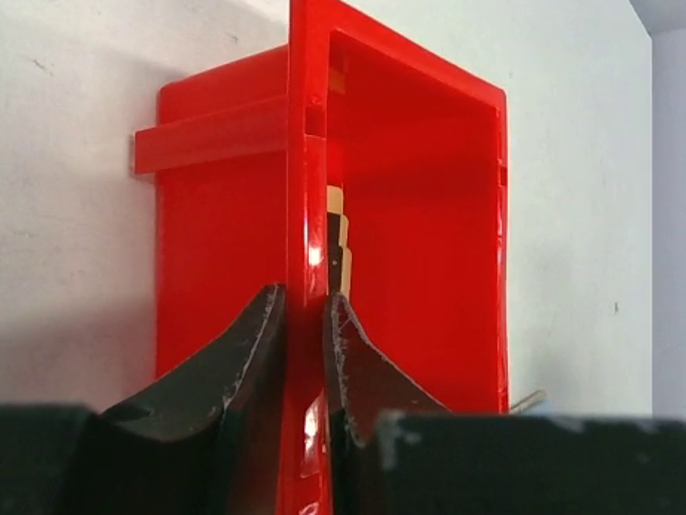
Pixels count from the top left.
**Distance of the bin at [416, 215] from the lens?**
244 mm

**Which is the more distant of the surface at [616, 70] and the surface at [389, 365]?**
the surface at [616, 70]

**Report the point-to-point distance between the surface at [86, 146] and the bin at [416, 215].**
130 mm

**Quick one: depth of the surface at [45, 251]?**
167 mm

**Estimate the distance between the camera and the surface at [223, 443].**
68 mm

